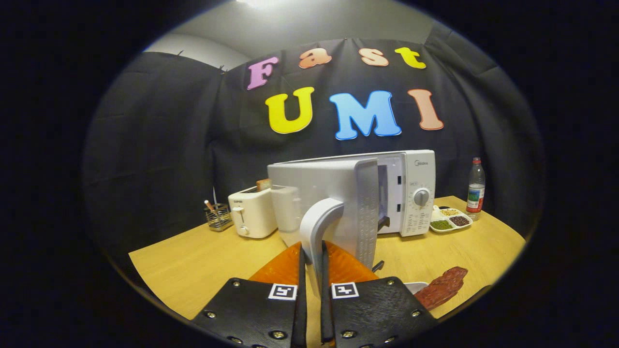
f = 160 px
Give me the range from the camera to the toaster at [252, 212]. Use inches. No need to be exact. 17 inches.
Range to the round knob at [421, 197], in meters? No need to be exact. 0.29 meters.
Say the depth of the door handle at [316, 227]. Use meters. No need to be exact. 0.11 meters.
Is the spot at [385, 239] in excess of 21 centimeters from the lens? Yes.
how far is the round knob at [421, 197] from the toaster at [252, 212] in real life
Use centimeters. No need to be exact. 45 centimeters.
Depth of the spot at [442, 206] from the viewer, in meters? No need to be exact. 0.45 meters.
